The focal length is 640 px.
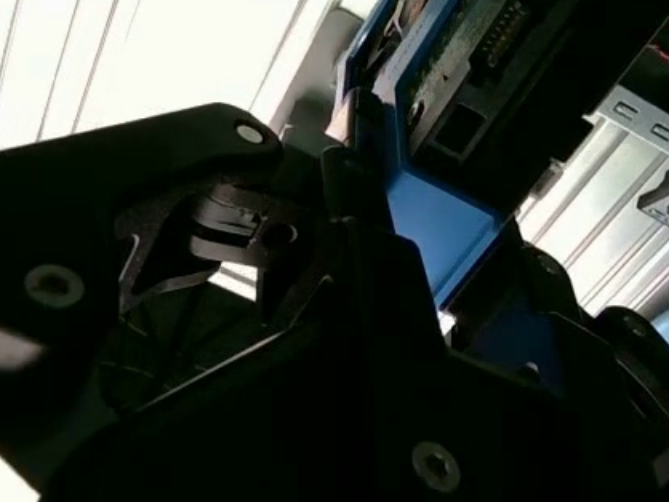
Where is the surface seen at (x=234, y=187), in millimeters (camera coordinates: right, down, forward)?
(-17, -11, 107)

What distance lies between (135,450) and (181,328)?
157.4cm

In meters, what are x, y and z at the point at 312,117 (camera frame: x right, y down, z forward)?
(-0.016, -0.099, 0.463)

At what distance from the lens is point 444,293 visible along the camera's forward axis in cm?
13.4

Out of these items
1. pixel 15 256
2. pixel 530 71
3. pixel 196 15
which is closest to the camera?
pixel 15 256

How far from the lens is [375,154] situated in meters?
0.135

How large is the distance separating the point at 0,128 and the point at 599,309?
1.745 ft

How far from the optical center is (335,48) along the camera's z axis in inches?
17.59

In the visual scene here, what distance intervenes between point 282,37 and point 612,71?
36.9 cm

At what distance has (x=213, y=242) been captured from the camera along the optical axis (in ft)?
0.354

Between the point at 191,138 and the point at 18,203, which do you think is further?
the point at 191,138

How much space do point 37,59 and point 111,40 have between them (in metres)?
0.063

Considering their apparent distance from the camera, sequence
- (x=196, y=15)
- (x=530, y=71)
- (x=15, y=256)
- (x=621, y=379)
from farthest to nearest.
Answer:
(x=196, y=15) → (x=530, y=71) → (x=621, y=379) → (x=15, y=256)

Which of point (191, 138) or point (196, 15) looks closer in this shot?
point (191, 138)

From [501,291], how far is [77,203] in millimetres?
80

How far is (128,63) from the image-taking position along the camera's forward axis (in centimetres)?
47.3

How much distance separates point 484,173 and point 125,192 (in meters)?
0.071

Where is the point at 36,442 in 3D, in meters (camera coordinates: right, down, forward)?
(-0.030, 0.019, 0.067)

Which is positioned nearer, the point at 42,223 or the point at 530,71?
the point at 42,223

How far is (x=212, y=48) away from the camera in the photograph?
45.9cm

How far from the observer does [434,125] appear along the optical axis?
4.93 inches

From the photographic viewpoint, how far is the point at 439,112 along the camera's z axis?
0.410ft

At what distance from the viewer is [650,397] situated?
10.9 centimetres
